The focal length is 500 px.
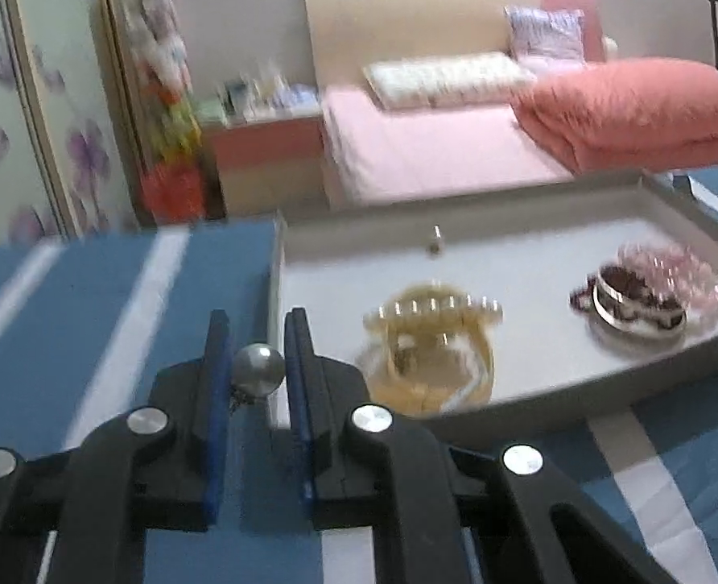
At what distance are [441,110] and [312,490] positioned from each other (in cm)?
180.3

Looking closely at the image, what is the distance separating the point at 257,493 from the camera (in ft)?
0.67

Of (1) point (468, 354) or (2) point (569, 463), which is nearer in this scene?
(2) point (569, 463)

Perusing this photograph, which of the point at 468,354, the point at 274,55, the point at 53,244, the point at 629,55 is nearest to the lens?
the point at 468,354

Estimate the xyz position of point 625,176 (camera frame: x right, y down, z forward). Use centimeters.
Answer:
(24.0, -8.8, 38.5)

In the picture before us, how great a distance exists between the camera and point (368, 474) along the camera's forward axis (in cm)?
7.9

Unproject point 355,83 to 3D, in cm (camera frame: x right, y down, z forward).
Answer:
(0.5, -90.0, 202.8)

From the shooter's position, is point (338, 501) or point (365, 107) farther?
point (365, 107)

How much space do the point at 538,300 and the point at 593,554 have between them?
0.26 meters

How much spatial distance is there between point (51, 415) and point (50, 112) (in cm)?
144.6

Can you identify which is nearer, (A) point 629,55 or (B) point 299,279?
(B) point 299,279

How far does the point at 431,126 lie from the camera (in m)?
1.58

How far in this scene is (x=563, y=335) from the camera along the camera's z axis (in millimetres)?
278

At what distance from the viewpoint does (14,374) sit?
0.26m

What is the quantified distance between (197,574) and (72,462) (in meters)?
0.13

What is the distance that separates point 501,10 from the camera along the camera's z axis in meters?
1.93

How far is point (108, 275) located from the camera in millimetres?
361

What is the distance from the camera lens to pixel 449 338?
0.28 m

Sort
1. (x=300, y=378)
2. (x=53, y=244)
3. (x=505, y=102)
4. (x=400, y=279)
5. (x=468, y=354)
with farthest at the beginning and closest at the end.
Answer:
1. (x=505, y=102)
2. (x=53, y=244)
3. (x=400, y=279)
4. (x=468, y=354)
5. (x=300, y=378)

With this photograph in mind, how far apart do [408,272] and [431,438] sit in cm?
26.7

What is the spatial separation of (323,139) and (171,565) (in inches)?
72.77

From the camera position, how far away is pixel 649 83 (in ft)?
3.63

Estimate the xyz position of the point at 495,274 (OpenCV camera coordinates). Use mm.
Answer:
(95, -10, 336)
